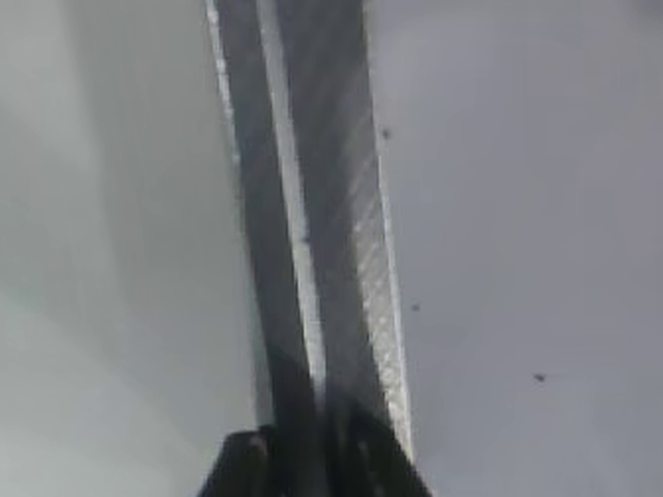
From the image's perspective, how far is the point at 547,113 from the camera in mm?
147

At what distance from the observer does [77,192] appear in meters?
0.15

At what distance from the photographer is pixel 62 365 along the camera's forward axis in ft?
0.53

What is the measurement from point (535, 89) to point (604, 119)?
12 mm

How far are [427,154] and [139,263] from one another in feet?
0.16

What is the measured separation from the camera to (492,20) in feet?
0.46

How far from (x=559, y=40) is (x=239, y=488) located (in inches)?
3.22

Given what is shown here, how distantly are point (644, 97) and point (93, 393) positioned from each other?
3.95 inches

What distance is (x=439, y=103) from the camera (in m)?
0.14

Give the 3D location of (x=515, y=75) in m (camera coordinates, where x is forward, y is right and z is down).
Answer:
(0.144, 0.027, -0.025)

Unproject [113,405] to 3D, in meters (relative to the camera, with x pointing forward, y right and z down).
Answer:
(0.165, -0.037, 0.027)

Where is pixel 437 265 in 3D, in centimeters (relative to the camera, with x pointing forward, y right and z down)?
(15.3, 1.7, 0.3)

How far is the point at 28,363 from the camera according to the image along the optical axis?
160mm

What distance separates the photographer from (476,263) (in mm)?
154

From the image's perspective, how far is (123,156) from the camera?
0.15m

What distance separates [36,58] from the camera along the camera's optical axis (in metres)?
0.14

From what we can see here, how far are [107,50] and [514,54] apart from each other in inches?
2.36

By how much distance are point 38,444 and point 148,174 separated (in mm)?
52
